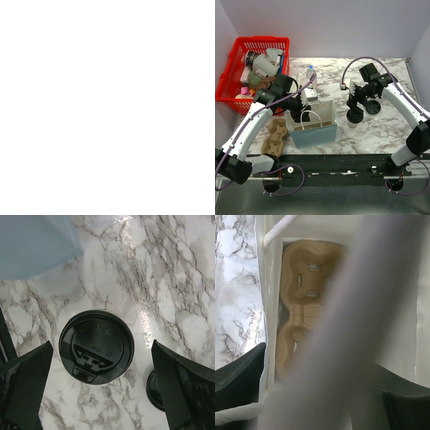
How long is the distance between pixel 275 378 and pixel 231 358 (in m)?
0.087

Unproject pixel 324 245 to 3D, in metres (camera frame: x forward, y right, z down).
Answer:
(0.326, 0.003, -0.117)

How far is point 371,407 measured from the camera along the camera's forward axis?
0.078 metres

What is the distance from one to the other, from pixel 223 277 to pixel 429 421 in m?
0.352

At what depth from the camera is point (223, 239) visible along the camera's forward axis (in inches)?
13.01

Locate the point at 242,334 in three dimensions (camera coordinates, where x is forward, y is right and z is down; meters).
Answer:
(0.345, -0.129, 0.020)

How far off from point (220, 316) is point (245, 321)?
0.130ft

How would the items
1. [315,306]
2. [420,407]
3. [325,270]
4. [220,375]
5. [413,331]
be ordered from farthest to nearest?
[325,270] > [315,306] > [413,331] > [220,375] > [420,407]

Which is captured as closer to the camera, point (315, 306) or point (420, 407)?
point (420, 407)

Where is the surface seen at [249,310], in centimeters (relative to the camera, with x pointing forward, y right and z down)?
(34.4, -11.8, -1.9)

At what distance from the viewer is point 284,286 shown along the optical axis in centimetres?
31.7

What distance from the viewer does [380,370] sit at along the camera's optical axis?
0.096 m

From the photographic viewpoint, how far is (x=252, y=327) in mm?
347

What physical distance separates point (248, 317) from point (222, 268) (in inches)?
3.42

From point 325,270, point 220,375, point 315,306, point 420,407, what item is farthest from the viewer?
point 325,270

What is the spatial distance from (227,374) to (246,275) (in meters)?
0.282

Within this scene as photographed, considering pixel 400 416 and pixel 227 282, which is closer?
pixel 400 416

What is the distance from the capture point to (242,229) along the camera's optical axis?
33.4 cm

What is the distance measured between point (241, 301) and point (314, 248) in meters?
0.143

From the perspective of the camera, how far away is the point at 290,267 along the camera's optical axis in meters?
0.310

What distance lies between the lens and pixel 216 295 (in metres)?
0.334

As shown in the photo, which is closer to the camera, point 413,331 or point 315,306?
point 413,331

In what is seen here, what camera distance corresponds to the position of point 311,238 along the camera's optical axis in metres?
0.328
